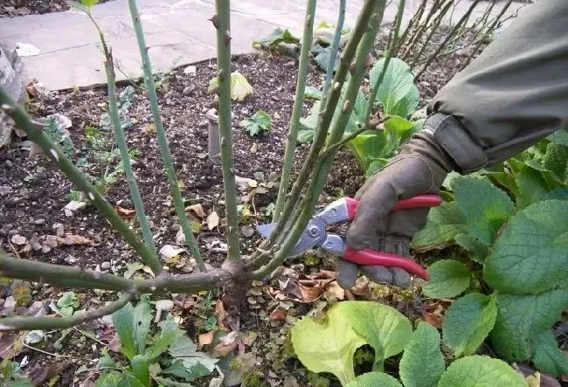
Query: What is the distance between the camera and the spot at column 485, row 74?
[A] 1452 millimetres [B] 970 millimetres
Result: B
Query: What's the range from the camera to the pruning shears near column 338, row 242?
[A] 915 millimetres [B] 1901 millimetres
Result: A
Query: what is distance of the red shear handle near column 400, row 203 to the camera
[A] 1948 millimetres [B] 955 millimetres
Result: B
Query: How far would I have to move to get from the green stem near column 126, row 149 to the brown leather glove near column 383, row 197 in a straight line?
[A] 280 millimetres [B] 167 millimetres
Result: A
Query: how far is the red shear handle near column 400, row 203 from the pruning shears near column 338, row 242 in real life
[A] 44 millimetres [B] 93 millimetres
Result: B
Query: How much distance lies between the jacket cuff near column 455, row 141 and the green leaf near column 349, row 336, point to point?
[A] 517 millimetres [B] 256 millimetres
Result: B
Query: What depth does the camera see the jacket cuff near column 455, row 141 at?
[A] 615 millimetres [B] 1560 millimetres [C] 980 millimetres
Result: C
